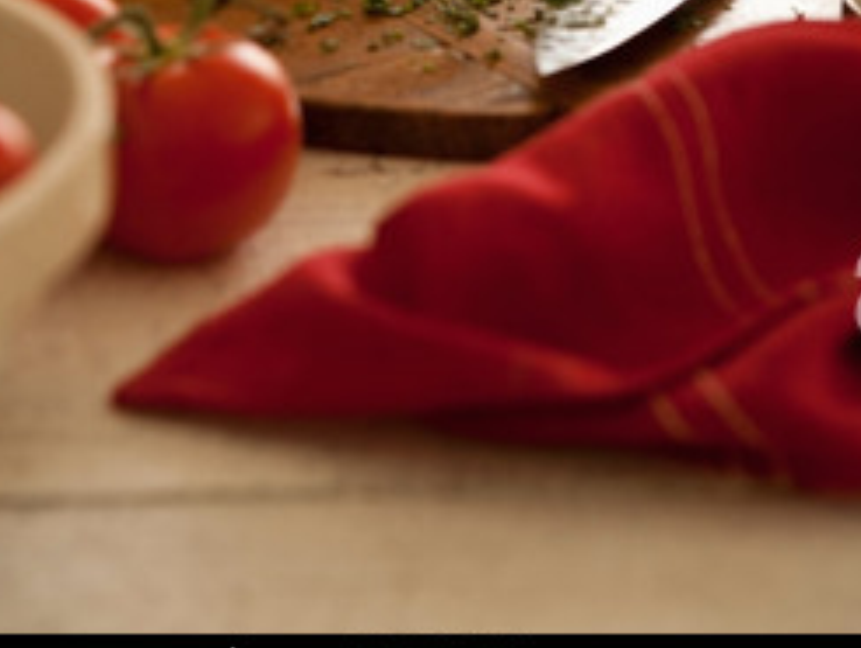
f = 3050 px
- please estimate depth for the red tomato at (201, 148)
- 96.7 cm.
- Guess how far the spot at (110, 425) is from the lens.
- 93.8 cm.
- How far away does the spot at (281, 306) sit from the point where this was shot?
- 93.7 cm.
